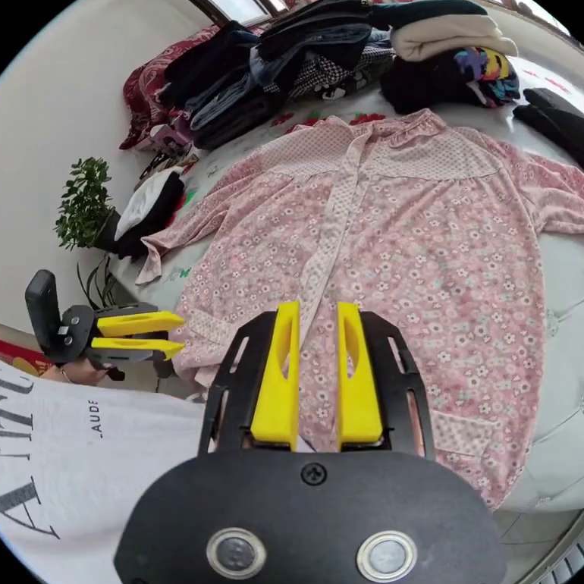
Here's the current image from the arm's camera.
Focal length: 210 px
1. How far does the camera sit from point (231, 421)? Reply in plain English.
The camera's distance to point (231, 421) comes out to 5.9 centimeters.
2. How far does the camera sit from point (426, 233)? Reply in plain English.
The camera's distance to point (426, 233) comes out to 19.4 centimeters.
3. How far does the camera sit from point (225, 340)? Reply in plain English.
The camera's distance to point (225, 340) comes out to 25.4 centimeters.
4. How far does the camera sit from point (453, 152)? Reply in plain English.
The camera's distance to point (453, 152) comes out to 19.9 centimeters.
5. How far does the camera sit from point (287, 319)? Reply in plain English.
The camera's distance to point (287, 319) comes out to 10.2 centimeters.
6. How far does the camera sit from point (312, 258)? Reply in plain English.
The camera's distance to point (312, 258) comes out to 23.9 centimeters.
7. What distance separates point (233, 210) from the camera? Reply in plain English.
The estimated depth of point (233, 210) from the camera is 33.7 centimeters.
8. How far apart are point (231, 421) and point (225, 340) in real space, point to point? Reply in plain English.
Measured point to point, point (231, 421) and point (225, 340) are 20.6 centimeters apart.
